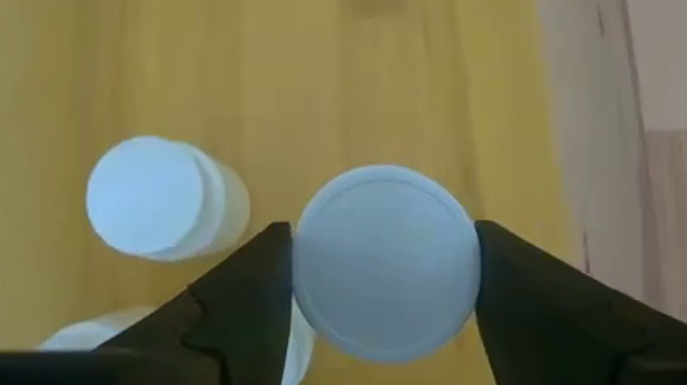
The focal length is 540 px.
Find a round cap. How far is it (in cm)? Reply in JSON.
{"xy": [386, 247], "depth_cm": 9.9}
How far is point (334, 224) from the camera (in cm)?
10.0
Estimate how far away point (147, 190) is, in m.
0.161
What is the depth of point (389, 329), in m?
0.097
